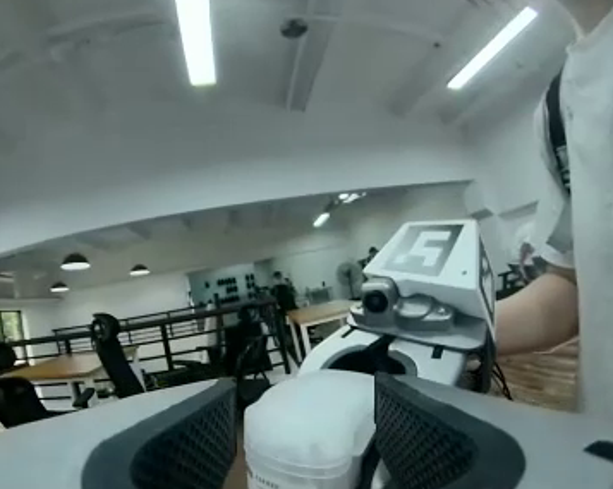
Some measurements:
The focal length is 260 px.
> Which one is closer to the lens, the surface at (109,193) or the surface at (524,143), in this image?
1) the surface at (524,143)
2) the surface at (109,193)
2) the surface at (109,193)
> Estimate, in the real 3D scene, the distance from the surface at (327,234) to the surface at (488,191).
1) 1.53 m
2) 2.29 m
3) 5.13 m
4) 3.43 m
4) 3.43 m
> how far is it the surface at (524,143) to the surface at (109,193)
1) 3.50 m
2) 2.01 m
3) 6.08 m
3) 6.08 m
